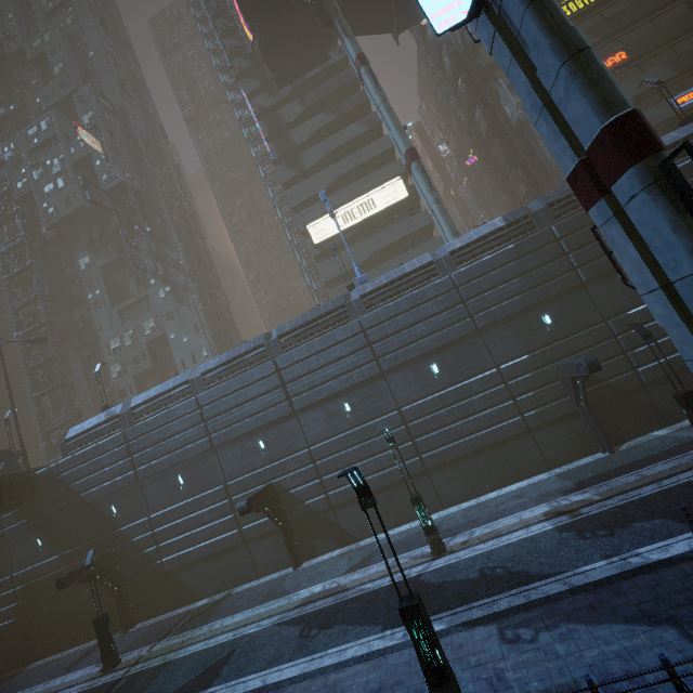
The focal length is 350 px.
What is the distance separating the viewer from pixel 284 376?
2188 centimetres

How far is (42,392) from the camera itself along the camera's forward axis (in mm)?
40344

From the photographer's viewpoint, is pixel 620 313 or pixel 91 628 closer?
pixel 620 313

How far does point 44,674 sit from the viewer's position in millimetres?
20547

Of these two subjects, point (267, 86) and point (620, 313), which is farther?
point (267, 86)

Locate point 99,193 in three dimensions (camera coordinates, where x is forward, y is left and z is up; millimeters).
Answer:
(39531, 28228, 17480)

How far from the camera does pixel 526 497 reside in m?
16.3

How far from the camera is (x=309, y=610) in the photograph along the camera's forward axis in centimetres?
1465

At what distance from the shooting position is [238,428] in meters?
22.1

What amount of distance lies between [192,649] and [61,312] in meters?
43.4

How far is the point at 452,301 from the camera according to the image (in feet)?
66.2

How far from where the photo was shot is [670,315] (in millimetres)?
8055

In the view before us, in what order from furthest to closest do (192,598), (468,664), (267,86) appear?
1. (267,86)
2. (192,598)
3. (468,664)

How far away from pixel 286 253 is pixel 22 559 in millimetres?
54608

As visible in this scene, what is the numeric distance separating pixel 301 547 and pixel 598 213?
21.5 m

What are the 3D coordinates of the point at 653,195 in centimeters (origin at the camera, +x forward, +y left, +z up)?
(715, -634, 312)

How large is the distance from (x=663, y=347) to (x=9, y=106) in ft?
266

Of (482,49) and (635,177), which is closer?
(635,177)

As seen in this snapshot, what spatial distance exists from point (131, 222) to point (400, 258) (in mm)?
34513

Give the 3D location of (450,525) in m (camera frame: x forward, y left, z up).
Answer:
(16.84, -5.08, -8.71)

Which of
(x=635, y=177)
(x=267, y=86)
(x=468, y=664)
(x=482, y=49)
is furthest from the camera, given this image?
(x=267, y=86)

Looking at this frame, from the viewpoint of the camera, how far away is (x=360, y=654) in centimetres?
1064

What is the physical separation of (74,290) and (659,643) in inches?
2250
